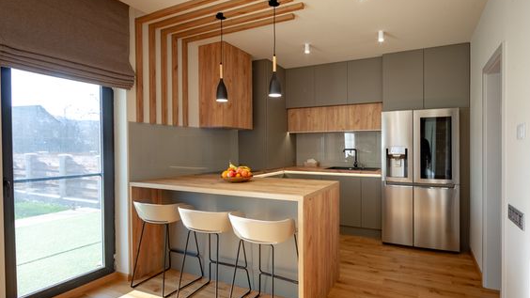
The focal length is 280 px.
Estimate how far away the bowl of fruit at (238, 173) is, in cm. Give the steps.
Opposite edges: (222, 171), (252, 177)
Actual size ≈ 30.5 cm
Size in pixels = √((252 - 222)² + (177 - 171)²) = 31 px
Depth = focal length × actual size / size in pixels = 280 × 30.5 / 31 = 275.5 cm
